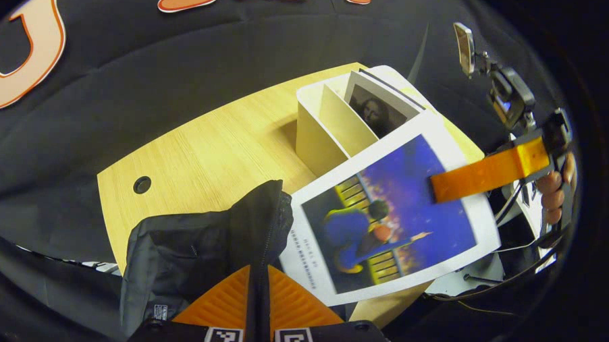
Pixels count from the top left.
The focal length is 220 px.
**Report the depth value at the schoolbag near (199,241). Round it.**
34 centimetres

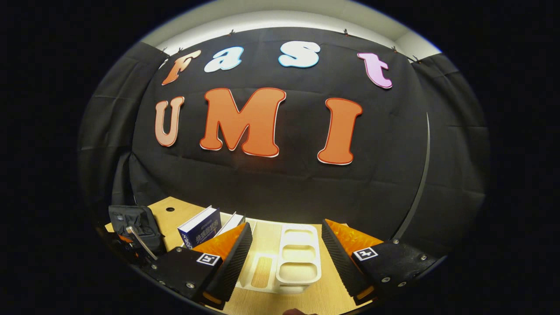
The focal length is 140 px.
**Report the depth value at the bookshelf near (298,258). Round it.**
25 centimetres

